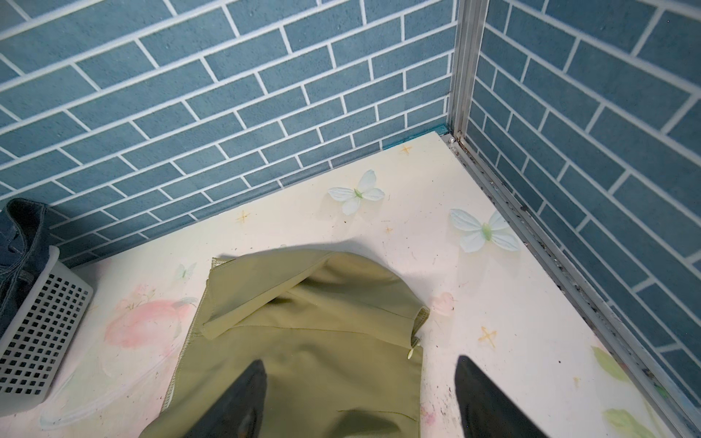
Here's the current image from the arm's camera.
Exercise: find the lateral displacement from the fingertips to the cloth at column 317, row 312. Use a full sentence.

Centering the tool tip on the cloth at column 317, row 312 calls for a sideways translation of 56 millimetres left.

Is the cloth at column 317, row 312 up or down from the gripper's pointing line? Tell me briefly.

Go down.

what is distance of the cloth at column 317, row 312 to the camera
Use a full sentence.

In this image, the depth of the cloth at column 317, row 312 is roughly 379 millimetres.

